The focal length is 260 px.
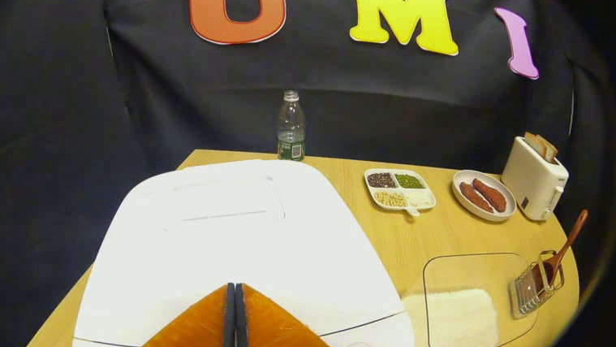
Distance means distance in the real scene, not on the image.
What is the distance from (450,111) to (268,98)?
1.889ft

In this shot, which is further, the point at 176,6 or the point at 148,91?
the point at 148,91

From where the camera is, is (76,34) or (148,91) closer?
(76,34)

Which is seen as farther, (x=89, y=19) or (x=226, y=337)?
(x=89, y=19)

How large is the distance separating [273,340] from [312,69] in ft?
2.345

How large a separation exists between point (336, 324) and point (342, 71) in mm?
697

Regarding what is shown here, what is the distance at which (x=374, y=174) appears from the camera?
640mm

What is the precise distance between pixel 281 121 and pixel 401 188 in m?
0.325

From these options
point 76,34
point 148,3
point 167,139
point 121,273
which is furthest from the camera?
point 167,139

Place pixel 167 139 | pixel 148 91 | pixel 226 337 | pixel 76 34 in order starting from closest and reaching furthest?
pixel 226 337
pixel 76 34
pixel 148 91
pixel 167 139

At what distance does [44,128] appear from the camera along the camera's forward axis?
392 mm

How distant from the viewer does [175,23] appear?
0.553m

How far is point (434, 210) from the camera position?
53.0 centimetres

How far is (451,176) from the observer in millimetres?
664

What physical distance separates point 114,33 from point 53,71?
233 millimetres

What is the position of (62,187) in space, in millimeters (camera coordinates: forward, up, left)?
(480, -37, 673)

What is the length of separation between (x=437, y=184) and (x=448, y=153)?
0.245 meters

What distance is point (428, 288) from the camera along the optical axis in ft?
1.121

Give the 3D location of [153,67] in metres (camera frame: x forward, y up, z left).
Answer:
(0.607, 0.371, 0.432)

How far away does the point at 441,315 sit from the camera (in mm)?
283

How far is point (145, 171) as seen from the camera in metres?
0.763

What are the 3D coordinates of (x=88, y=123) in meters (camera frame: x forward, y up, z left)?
(0.524, 0.174, 0.606)

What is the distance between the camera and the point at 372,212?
516 millimetres
